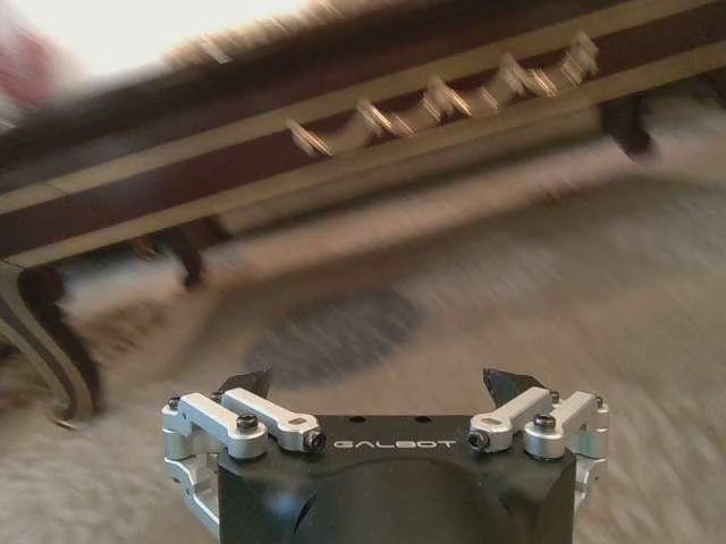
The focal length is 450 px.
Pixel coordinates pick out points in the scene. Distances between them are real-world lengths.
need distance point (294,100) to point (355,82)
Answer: 87 mm
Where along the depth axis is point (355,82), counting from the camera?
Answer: 603 mm
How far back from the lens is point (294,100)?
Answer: 610 mm
